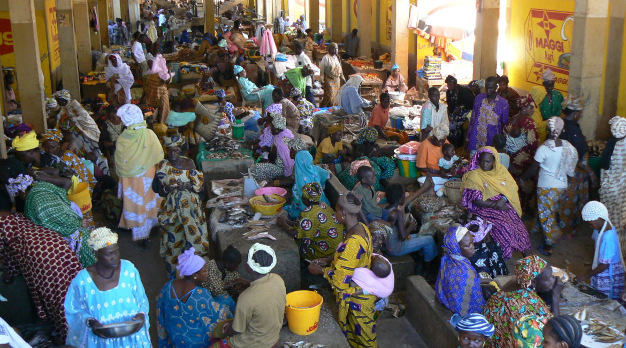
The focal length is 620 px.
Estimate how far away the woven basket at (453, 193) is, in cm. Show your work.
Opposite edges: (453, 180), (453, 203)
Real size: about 31.4 cm
Size in the image = 203 - 180 = 23 px
Depth = focal length * real size / size in the image = 620 * 31.4 / 23 = 846.4 cm
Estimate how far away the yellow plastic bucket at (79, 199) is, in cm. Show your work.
Opposite edges: (72, 190), (91, 209)
Real size: about 31.7 cm
Size in the image = sqrt((91 - 72)^2 + (209 - 190)^2) = 27 px
Depth = focal length * real size / size in the image = 620 * 31.7 / 27 = 727.9 cm
